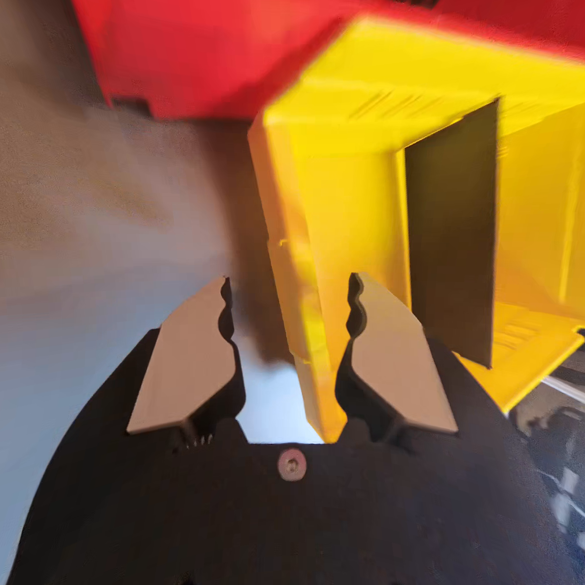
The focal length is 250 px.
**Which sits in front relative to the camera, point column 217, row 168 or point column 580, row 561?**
point column 217, row 168

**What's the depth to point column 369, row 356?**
approximately 7.8 cm

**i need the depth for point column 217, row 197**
approximately 16.2 cm

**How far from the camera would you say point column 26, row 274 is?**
approximately 12.5 cm

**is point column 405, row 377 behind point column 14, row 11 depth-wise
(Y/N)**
N

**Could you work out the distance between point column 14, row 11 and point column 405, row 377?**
approximately 22.3 cm

